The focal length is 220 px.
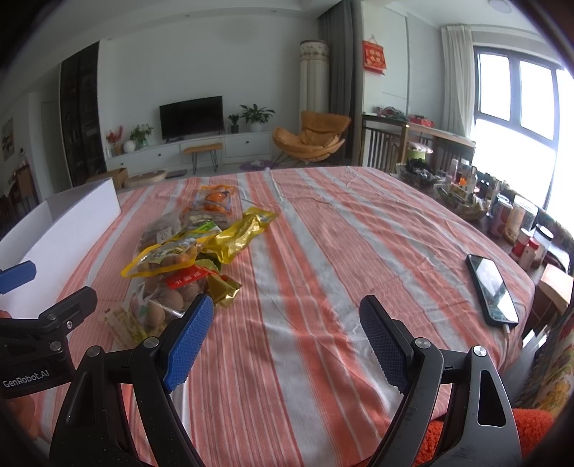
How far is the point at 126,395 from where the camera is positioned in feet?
0.450

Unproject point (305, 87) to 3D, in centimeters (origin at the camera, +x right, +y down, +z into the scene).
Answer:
(29.5, -199.5, 238.7)

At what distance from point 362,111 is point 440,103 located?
123.0cm

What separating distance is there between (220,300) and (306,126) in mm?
2633

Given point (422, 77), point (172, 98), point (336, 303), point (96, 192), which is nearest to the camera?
point (336, 303)

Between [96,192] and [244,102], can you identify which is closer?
[96,192]

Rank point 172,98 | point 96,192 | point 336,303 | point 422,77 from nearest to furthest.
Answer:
1. point 336,303
2. point 96,192
3. point 422,77
4. point 172,98

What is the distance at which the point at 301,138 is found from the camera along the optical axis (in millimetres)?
2326

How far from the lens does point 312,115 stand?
2.365 meters

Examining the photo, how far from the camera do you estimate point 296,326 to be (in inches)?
8.80

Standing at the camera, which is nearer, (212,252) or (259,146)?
(212,252)

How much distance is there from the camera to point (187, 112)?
8.227 ft

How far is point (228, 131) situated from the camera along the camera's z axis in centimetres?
279.7

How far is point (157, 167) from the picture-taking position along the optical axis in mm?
2592

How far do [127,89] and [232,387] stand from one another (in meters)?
3.767

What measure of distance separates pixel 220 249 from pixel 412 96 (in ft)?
9.403

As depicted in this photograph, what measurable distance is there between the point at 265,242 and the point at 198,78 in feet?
10.462

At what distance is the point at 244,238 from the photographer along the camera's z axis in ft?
1.084

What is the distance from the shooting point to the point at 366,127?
2.028 metres

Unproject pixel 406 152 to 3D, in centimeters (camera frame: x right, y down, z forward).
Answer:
(105.3, -76.1, 158.8)

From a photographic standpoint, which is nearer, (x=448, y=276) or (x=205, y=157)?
(x=448, y=276)

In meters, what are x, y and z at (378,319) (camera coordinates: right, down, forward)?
(0.042, 0.034, 0.088)

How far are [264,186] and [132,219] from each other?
34.4cm
